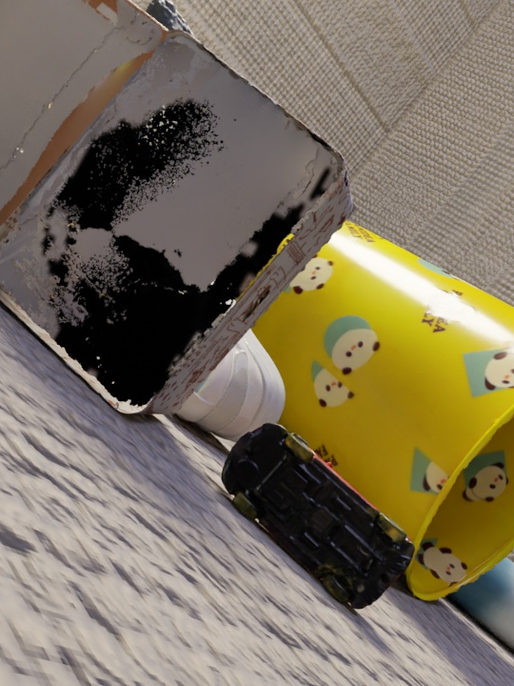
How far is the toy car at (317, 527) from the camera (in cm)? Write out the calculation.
Edge pixels: (235, 442), (391, 584)
Real span ≈ 11.0 cm
Span in the image = √((391 - 235)² + (584 - 442)²) = 211 px
Focal length ≈ 870 px
Depth = focal length × real span / span in the image = 870 × 11.0 / 211 = 45.4 cm
